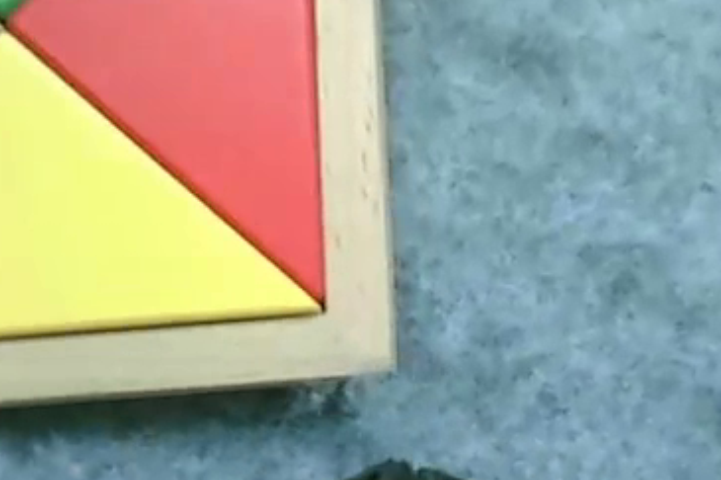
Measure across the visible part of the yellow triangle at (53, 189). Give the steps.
Real size: about 4.1 cm
Opposite edges: (44, 66), (65, 330)
Size in pixels = sqrt((65 - 44)^2 + (330 - 66)^2) = 265 px
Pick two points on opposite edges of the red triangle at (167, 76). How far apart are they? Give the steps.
Real size: about 3.8 cm
Opposite edges: (70, 80), (315, 70)
Size in pixels = sqrt((315 - 70)^2 + (80 - 70)^2) = 245 px
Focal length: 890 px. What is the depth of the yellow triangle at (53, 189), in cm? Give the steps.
Distance = focal length * real size / size in pixels = 890 * 4.1 / 265 = 13.8 cm
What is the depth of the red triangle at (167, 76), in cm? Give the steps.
Distance = focal length * real size / size in pixels = 890 * 3.8 / 245 = 13.8 cm
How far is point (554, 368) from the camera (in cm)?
13.6
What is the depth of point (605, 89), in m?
0.142
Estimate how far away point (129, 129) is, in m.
0.137
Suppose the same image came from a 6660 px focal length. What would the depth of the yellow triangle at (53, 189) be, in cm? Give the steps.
Distance = focal length * real size / size in pixels = 6660 * 4.1 / 265 = 103.0 cm
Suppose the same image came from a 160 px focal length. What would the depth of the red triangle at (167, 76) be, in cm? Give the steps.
Distance = focal length * real size / size in pixels = 160 * 3.8 / 245 = 2.5 cm
